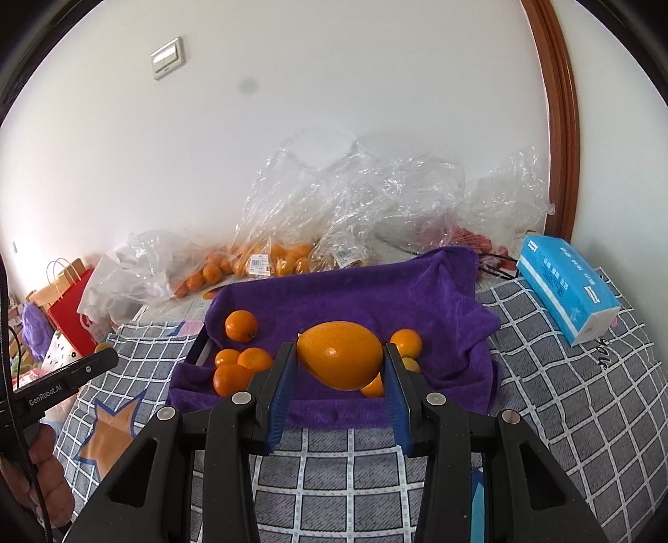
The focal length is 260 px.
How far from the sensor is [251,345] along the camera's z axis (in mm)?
312

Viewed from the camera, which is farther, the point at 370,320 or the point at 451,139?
the point at 451,139

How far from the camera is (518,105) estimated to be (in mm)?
323

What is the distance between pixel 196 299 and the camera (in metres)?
0.435

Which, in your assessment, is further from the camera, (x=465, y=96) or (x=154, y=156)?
(x=154, y=156)

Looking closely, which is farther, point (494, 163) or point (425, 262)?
point (494, 163)

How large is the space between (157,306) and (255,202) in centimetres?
30.5

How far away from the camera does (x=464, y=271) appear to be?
330 millimetres

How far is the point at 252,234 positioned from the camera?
0.441m

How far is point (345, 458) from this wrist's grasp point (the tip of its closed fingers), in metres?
0.126

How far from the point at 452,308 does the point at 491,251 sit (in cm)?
15.7

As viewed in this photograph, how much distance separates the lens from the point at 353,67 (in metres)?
0.330

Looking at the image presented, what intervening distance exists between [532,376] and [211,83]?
2.210 feet

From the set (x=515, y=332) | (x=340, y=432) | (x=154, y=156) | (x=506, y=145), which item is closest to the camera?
(x=340, y=432)

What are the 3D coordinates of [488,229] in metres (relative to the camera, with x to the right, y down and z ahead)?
(0.256, -0.095, 0.381)

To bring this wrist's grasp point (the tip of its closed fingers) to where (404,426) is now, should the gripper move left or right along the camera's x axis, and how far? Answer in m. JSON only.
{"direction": "right", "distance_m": 0.019}

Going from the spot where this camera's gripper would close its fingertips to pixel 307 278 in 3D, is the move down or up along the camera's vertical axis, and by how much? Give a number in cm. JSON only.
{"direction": "up", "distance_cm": 4.5}

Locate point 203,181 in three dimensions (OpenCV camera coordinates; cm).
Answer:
(-28.7, -21.9, 45.9)

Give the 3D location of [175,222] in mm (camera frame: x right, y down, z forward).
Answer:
(-391, -150, 513)

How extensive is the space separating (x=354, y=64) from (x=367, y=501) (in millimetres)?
582

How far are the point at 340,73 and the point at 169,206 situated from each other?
46.9 cm

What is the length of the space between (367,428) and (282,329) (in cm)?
17.3

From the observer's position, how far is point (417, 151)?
1.351ft

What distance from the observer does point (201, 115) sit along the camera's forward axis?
37.6cm

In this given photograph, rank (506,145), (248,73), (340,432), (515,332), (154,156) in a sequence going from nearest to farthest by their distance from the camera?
(340,432) < (515,332) < (248,73) < (506,145) < (154,156)

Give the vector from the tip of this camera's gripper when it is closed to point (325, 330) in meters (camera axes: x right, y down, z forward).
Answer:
(-0.007, -0.017, -0.019)

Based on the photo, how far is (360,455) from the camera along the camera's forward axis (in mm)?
186
